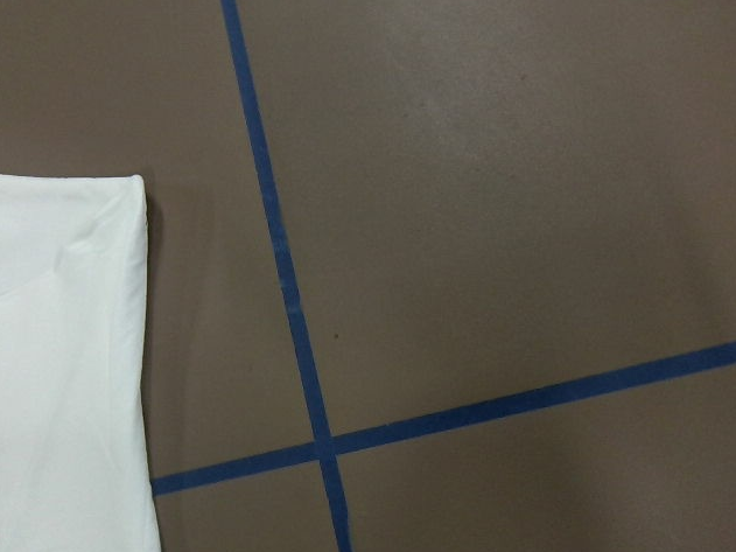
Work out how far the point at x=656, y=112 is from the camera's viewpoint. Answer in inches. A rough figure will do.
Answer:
Looks like 11 in.
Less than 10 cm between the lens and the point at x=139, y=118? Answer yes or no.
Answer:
no
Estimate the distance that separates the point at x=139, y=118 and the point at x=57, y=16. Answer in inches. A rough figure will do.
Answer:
Roughly 4 in.
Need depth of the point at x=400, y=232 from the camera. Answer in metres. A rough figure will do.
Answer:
0.30 m.
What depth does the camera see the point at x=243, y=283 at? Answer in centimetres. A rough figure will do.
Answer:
32 cm or so.
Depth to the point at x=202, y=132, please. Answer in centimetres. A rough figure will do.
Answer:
Around 34 cm.
